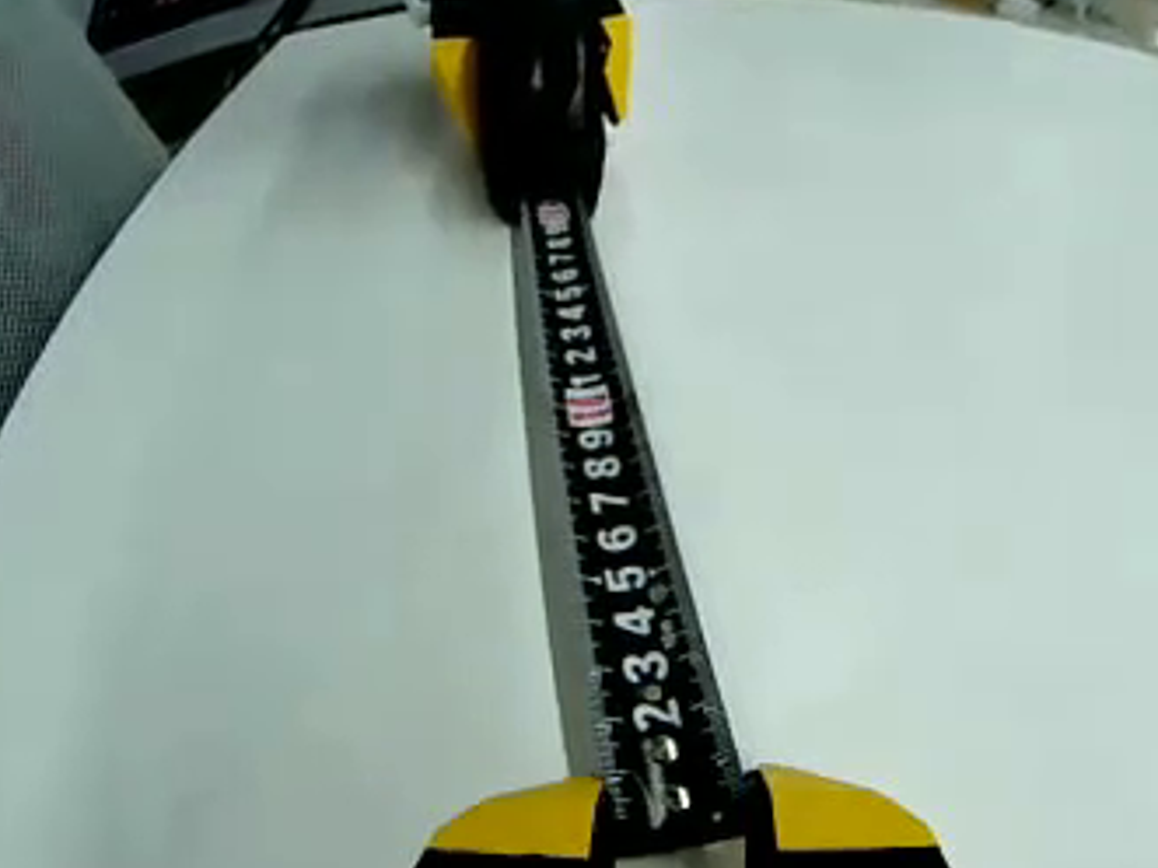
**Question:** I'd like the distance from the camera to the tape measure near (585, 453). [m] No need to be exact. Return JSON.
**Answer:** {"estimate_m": 0.18}

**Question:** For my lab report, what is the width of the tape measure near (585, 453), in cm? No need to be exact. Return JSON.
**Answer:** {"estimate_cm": 3}

